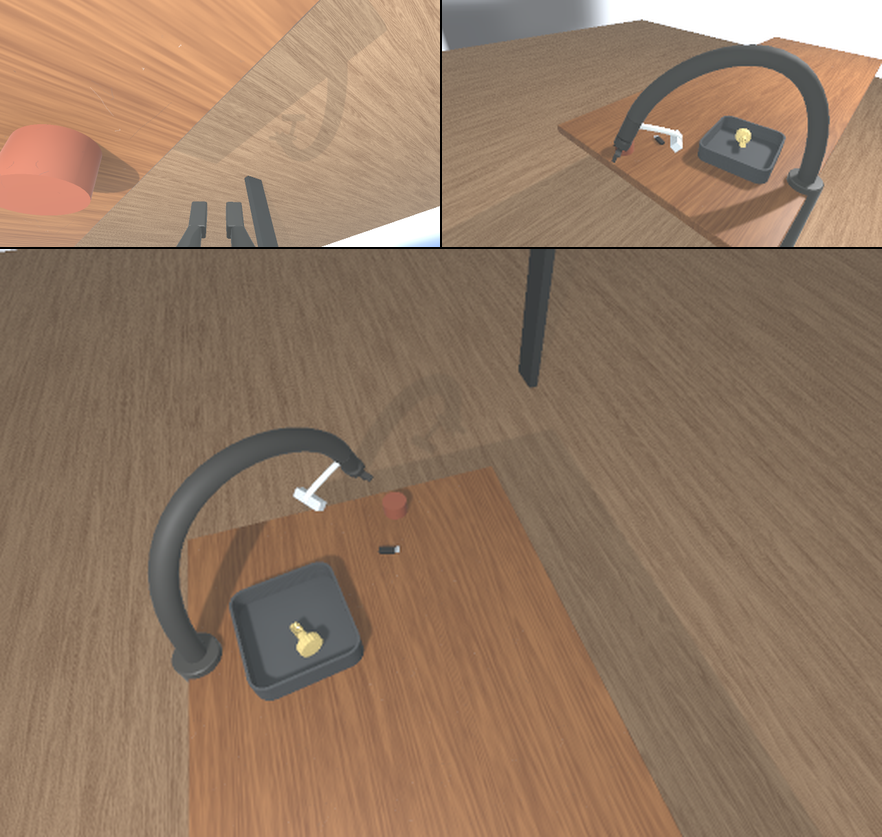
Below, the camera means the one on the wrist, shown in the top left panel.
the cylinder at column 48, row 170 depth from viewpoint (inches): 5.2
point column 256, row 200 vs point column 263, row 47 closest: point column 263, row 47
depth reading for point column 246, row 13 (inches): 4.3
sensor-to-point column 284, row 134 distance (inches): 63.4
point column 160, row 56 range from camera (inches): 4.8
point column 128, row 212 depth (inches): 88.8
straight-line distance point column 256, row 200 to the cylinder at column 48, row 170 (inches): 73.1
